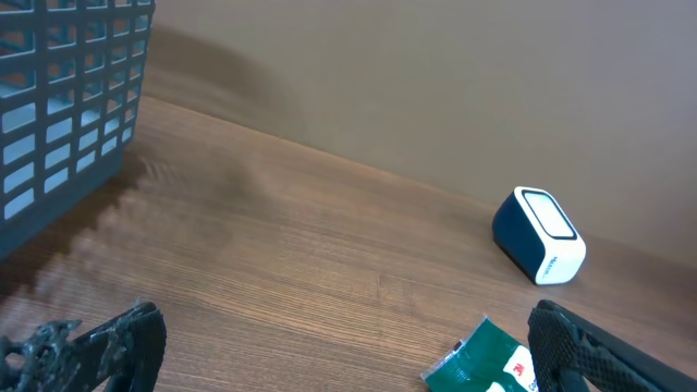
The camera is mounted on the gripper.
Distance of the surface at 494,228 from camera < 800 mm?
[a] Yes [b] No
=> a
Distance of the surface at 432,352 from camera < 200 mm?
[a] No [b] Yes
=> a
Distance of the surface at 99,215 from camera < 140 mm?
[a] No [b] Yes
=> a
Distance of the surface at 620,271 from camera < 850 mm?
[a] Yes [b] No
=> a
